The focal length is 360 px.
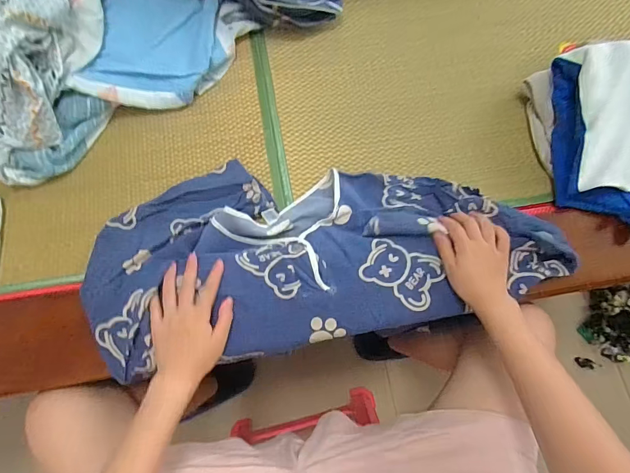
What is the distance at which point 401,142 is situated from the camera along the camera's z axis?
0.59m

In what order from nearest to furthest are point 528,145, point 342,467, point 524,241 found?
point 342,467 < point 524,241 < point 528,145

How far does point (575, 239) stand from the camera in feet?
1.80

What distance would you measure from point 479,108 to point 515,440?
0.50 m

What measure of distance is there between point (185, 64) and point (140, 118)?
0.12m

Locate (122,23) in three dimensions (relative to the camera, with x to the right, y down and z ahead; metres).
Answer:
(-0.322, -0.356, 0.600)

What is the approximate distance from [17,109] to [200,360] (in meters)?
0.43

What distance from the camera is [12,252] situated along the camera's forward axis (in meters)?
0.53

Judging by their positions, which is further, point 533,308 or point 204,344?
point 533,308

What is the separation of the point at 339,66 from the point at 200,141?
0.28 m

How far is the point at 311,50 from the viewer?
63.7 centimetres

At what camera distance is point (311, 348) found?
941 mm

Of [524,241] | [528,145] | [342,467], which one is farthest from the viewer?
[528,145]

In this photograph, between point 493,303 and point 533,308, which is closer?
point 493,303

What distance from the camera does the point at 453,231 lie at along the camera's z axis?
49.6 cm

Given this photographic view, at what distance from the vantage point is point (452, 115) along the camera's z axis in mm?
608

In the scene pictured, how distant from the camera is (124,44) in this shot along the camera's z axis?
1.936ft

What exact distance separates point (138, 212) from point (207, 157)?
137 millimetres

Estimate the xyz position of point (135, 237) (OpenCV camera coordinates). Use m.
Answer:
(-0.259, 0.001, 0.516)

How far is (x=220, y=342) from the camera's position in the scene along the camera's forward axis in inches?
17.78

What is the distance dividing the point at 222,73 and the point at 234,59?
0.122 ft

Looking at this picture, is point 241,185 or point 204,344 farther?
point 241,185

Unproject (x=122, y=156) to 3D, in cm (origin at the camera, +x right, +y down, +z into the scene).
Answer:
(-31.0, -12.9, 57.6)
